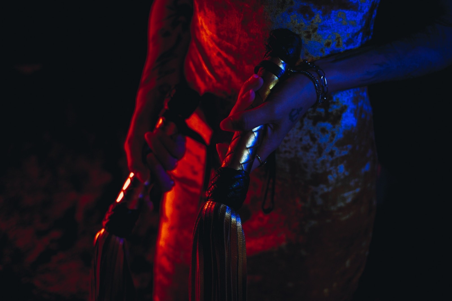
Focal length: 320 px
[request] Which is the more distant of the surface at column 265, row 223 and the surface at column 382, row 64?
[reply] surface at column 265, row 223
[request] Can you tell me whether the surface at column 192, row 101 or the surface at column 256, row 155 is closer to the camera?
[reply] surface at column 256, row 155
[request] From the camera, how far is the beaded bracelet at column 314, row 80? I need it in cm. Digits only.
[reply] 40.0
